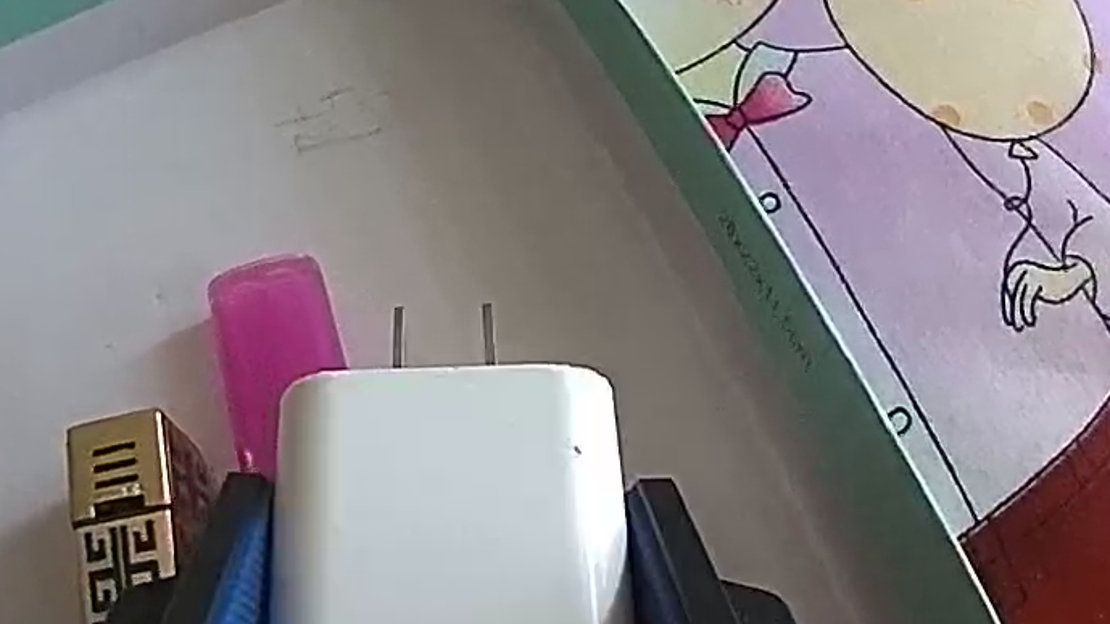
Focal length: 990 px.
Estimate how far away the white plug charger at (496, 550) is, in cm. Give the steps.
True size ≈ 3.9 cm
Endpoints: (273, 562), (625, 544)
Size in pixels = √((625 − 273)² + (562 − 544)²) = 352 px
Distance from the camera = focal length × true size ÷ size in pixels = 990 × 3.9 ÷ 352 = 11.0 cm
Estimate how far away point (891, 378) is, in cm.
14.1
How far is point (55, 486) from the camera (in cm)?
15.5
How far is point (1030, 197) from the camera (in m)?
0.152
